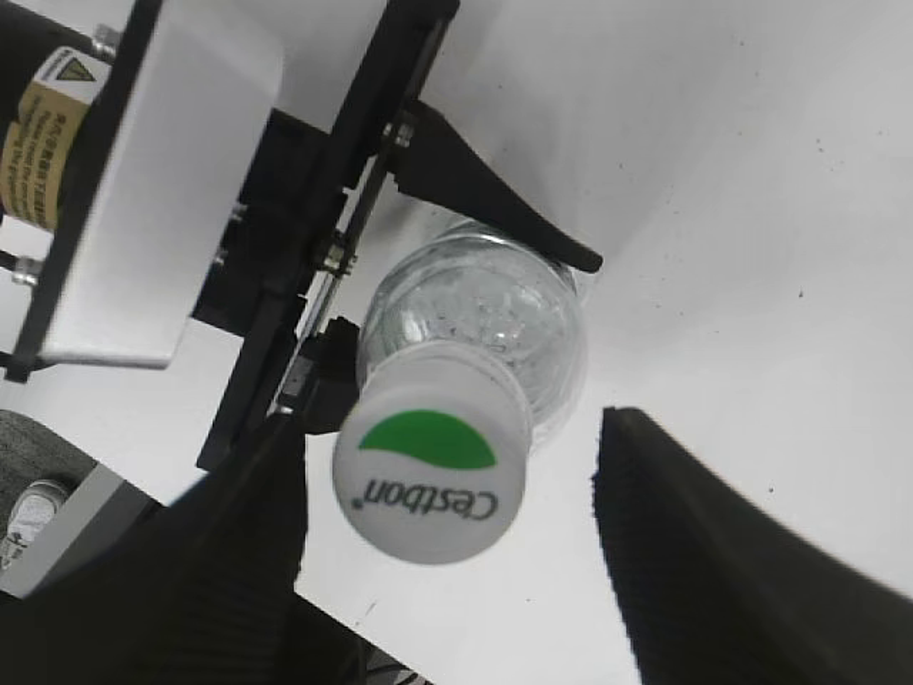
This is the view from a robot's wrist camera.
(1) For alignment with the bottle seen at x=494, y=306, what lateral step should the arm take? (Unit: centimetres)
Solution: Right by 1.1 cm
(2) Report the distance the bottle seen at x=494, y=306 lies ahead of the fingertips along the gripper's heading. (Unit: centimetres)
Solution: ~5.2 cm
(3) Which direction and how far sideways to align the fingertips with the white cap seen at x=430, y=471? (Unit: centimetres)
Solution: Left by 0.4 cm
(4) Distance of the white cap seen at x=430, y=471 from the lens? (Unit: centimetres)
Solution: ~10.7 cm
